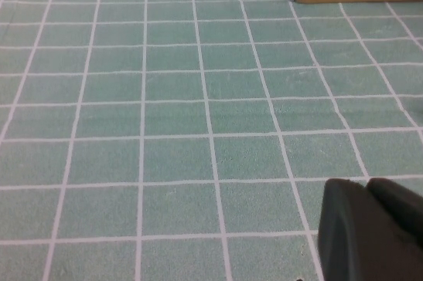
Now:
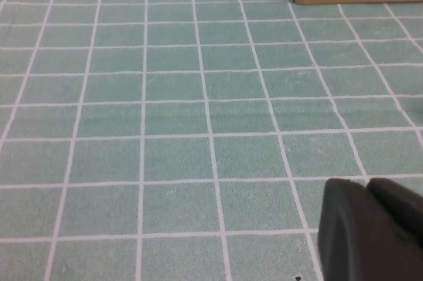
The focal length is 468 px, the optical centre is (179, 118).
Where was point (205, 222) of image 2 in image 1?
[205, 224]
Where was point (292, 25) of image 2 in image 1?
[293, 24]
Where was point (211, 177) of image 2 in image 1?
[211, 178]
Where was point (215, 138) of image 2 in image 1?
[215, 138]
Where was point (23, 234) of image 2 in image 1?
[21, 236]
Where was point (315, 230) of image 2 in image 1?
[316, 231]
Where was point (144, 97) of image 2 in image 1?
[143, 97]
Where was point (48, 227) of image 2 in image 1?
[46, 229]
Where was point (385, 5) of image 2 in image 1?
[386, 4]
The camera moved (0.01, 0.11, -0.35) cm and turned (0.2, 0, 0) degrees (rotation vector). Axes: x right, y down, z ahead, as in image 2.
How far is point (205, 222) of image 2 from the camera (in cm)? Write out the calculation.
In image 1: (205, 224)
Lens distortion: small
Corrected for the turn = (205, 224) rotated by (-0.2, 0, 0) degrees = (205, 226)
Shift in y = 226 - 222 = 4 px, too small to triangulate
Depth: about 28.0 cm
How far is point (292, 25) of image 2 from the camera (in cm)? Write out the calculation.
In image 1: (293, 24)
Lens distortion: small
Corrected for the turn = (293, 24) rotated by (-0.2, 0, 0) degrees = (293, 26)
Shift in x = 293 - 292 = 1 px, too small to triangulate
Depth: about 45.2 cm
